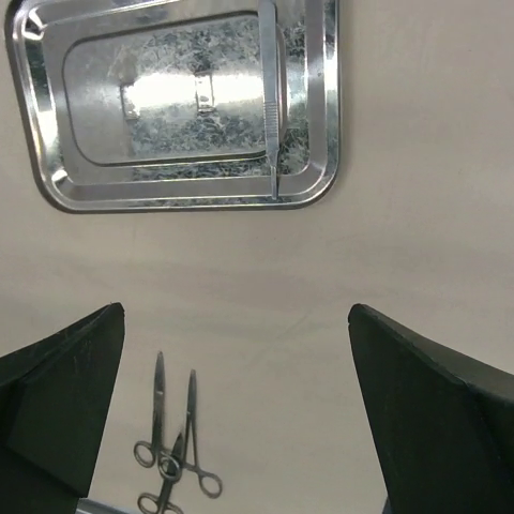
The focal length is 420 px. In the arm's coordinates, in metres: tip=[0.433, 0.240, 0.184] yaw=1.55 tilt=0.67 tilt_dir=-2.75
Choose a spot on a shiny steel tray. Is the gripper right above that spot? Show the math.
Shiny steel tray: at (161, 104)
Spot straight below the gripper: (308, 229)
Error right in the picture: about -0.110 m
Error up in the picture: about 0.088 m
Picture right, in the arm's axes = (cos(yaw), sin(yaw)) = (cos(1.55), sin(1.55)) = (0.021, 1.000)
Picture up, in the arm's axes = (-sin(yaw), cos(yaw)) = (-1.000, 0.021)
Move = error right * picture right + error up * picture up = -0.110 * (0.021, 1.000) + 0.088 * (-1.000, 0.021) = (-0.090, -0.108) m
Target = tip + move = (0.433, 0.240) + (-0.090, -0.108) = (0.343, 0.132) m
Length of the move = sqrt((-0.090)^2 + (-0.108)^2) = 0.141 m
Lined up (within 0.02 m)? 0.141 >= 0.02, so no
